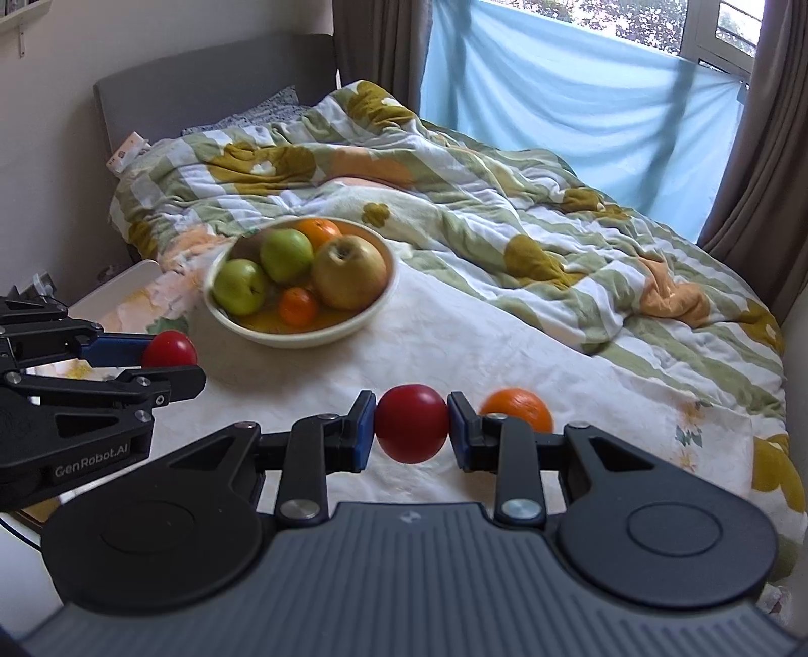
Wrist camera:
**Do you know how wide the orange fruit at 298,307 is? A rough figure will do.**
4 centimeters

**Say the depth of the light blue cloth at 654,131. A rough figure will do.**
104 centimeters

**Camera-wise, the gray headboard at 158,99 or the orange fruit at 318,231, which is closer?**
the orange fruit

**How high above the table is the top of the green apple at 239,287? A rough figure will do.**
5 centimeters

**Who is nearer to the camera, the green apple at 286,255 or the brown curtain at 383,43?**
the green apple

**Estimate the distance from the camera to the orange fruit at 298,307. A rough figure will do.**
32 centimeters

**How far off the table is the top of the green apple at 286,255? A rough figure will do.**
7 centimeters

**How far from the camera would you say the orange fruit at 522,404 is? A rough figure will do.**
25 centimeters

